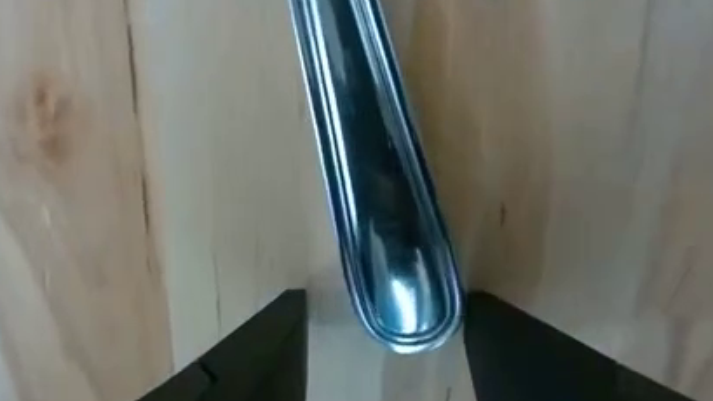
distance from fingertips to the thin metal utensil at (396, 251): 2.5 cm
